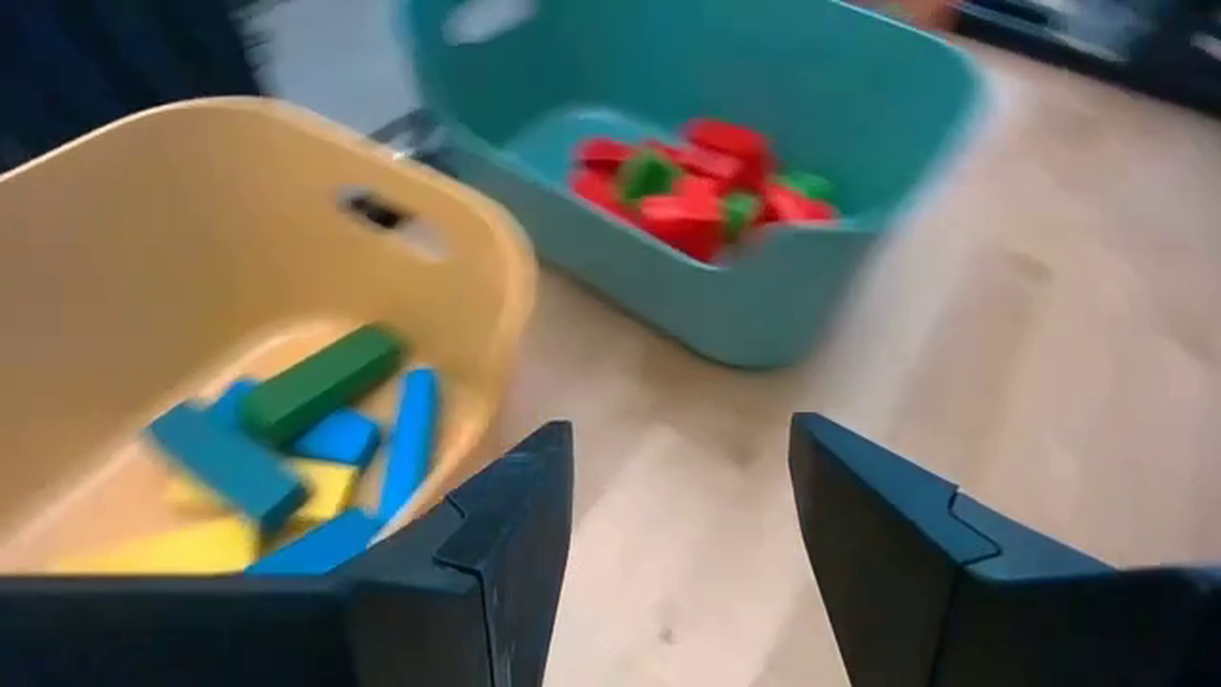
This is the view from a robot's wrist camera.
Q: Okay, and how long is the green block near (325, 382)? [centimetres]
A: Around 7.4cm long.
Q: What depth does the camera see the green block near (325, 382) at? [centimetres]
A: Its depth is about 28.0cm.
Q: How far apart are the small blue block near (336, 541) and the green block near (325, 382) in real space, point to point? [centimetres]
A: ~7.6cm
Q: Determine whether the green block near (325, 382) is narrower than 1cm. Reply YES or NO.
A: NO
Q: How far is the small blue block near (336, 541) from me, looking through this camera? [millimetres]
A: 240mm or so.
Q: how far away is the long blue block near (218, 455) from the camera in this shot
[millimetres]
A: Maybe 254mm.
